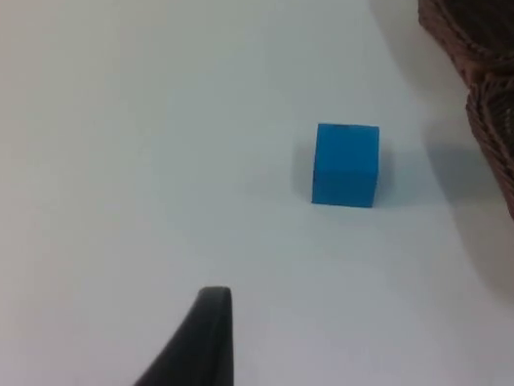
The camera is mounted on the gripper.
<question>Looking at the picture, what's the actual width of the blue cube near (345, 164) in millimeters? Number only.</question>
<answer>48</answer>
